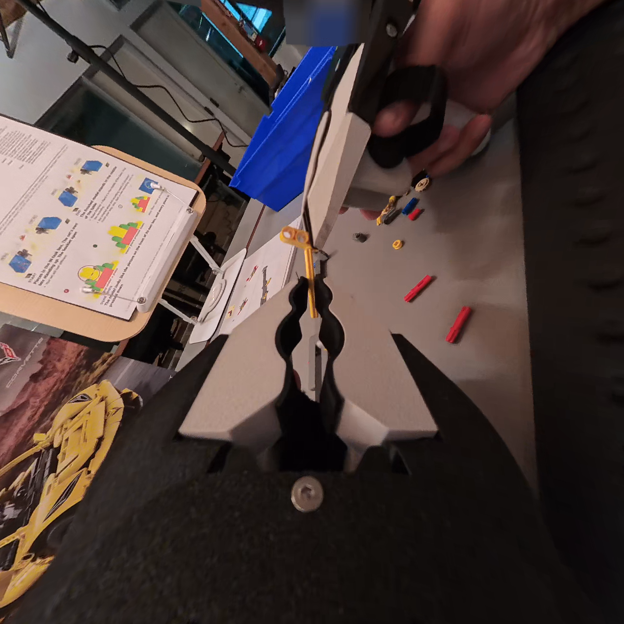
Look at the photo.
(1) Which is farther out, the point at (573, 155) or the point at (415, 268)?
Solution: the point at (415, 268)
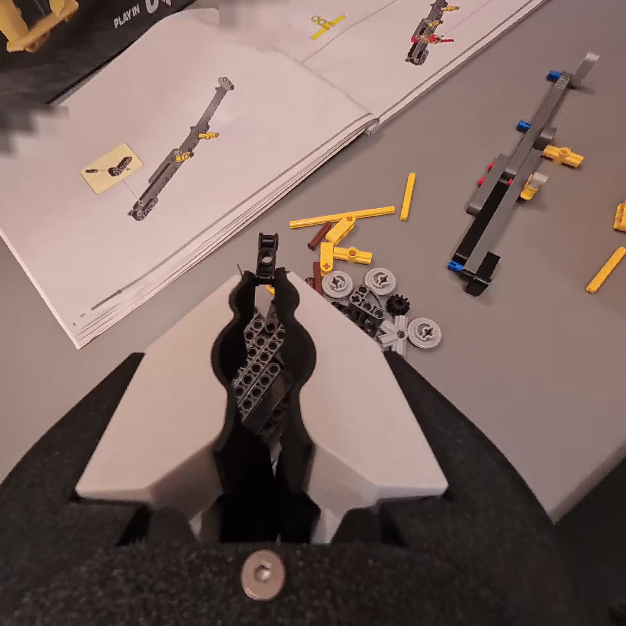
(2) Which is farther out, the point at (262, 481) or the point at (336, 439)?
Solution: the point at (262, 481)
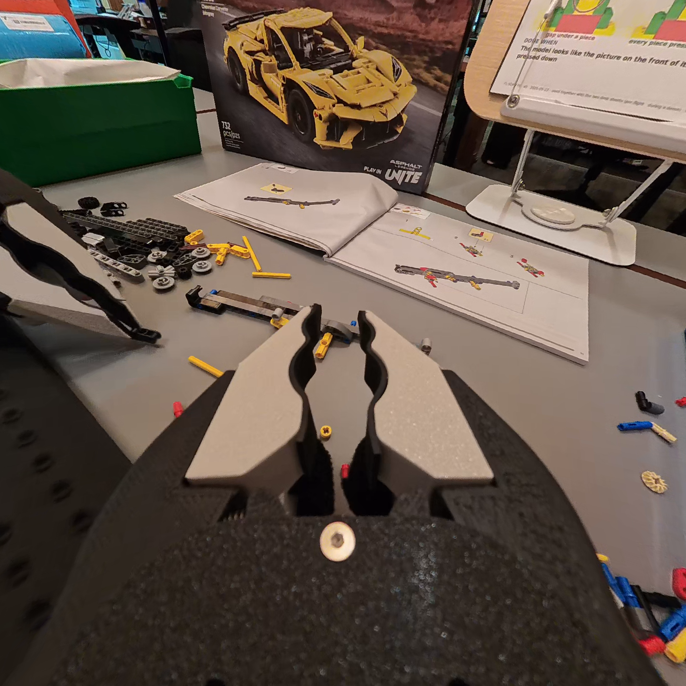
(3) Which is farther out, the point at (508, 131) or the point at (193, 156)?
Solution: the point at (508, 131)
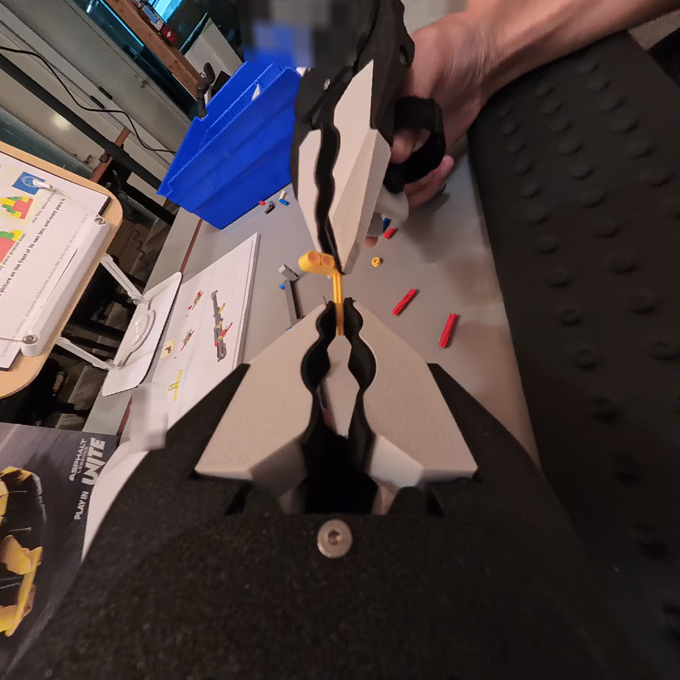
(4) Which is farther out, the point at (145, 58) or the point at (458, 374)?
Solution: the point at (145, 58)
